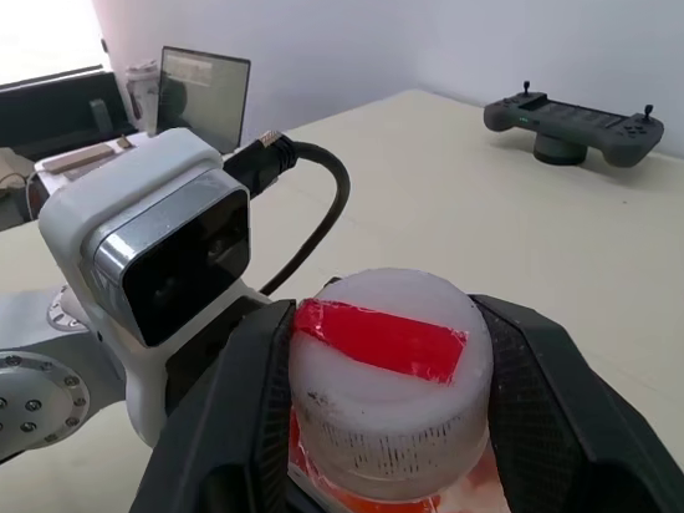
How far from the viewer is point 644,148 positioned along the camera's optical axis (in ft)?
1.833

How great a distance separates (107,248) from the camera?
12.1 centimetres

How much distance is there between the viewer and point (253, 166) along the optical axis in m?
0.165

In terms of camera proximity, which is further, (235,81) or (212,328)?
(235,81)

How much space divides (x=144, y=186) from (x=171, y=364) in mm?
68

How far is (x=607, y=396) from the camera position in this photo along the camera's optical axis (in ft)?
0.211

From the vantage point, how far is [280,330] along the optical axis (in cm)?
8.3

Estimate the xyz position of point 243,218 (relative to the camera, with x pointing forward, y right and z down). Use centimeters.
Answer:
(14.5, -2.9, -1.1)

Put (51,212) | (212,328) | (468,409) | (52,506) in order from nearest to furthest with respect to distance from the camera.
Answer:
(468,409), (51,212), (212,328), (52,506)

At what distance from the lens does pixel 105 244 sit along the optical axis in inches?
4.76

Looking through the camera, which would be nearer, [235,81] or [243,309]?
[243,309]

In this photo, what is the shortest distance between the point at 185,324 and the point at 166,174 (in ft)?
0.184

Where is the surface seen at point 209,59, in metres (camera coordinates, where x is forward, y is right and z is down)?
(1.066, -0.288, -0.430)

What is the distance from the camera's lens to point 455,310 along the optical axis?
3.52 inches

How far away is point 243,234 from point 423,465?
9.0 cm

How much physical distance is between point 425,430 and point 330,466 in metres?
0.022

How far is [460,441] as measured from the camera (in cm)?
8.3

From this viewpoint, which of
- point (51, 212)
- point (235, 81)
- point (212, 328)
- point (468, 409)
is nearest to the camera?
point (468, 409)

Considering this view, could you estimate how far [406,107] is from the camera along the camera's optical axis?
0.869m

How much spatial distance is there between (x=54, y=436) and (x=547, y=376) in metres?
0.244

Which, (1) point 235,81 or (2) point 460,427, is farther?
(1) point 235,81

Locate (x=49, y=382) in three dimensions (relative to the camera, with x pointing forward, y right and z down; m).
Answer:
(0.209, -0.128, 0.055)
